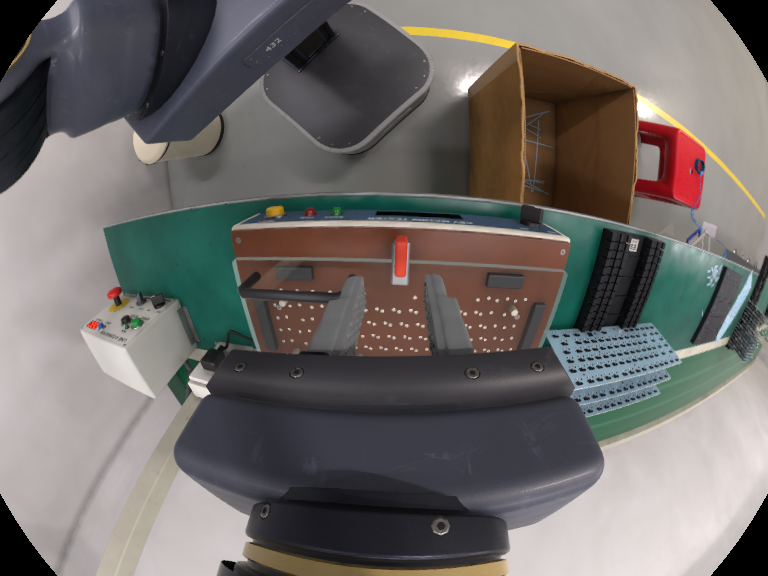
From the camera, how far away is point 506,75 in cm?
44.9

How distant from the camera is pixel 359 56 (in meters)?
0.575

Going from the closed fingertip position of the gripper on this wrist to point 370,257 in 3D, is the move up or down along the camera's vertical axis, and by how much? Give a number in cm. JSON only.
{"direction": "up", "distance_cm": 3.2}

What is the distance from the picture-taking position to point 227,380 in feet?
0.222

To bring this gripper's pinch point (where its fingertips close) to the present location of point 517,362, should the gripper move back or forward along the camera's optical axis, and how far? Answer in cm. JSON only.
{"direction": "back", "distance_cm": 9.5}

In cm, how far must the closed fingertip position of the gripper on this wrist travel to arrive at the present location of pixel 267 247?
17.7

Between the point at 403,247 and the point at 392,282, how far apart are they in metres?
0.048

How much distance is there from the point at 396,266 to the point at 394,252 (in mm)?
21

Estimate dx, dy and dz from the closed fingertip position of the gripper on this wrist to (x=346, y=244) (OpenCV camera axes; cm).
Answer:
(-4.4, -4.5, 9.8)

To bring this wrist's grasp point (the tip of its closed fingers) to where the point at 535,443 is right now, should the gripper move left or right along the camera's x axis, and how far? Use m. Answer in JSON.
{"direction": "right", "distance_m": 0.027}

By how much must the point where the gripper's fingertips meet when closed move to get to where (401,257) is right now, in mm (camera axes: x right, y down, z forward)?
(7, -25, 44)

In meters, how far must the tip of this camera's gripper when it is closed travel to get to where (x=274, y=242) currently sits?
0.169

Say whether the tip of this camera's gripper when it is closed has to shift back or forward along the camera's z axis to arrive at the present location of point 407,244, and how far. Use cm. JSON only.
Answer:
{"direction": "forward", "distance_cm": 4.1}

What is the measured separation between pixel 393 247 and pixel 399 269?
0.98 inches

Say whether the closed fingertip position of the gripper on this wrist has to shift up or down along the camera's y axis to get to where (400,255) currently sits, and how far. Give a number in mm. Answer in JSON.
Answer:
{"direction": "up", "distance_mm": 27}

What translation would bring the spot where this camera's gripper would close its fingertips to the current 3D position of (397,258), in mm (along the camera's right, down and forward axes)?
(4, -24, 45)

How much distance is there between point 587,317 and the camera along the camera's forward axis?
13.68 inches

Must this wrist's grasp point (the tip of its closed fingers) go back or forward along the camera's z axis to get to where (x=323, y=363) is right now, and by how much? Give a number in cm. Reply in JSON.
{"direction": "back", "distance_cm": 8.9}

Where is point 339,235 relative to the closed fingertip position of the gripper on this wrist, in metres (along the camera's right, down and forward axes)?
(-0.051, -0.054, 0.094)

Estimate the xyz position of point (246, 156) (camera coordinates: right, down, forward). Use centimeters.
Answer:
(-61.5, -58.8, 96.1)
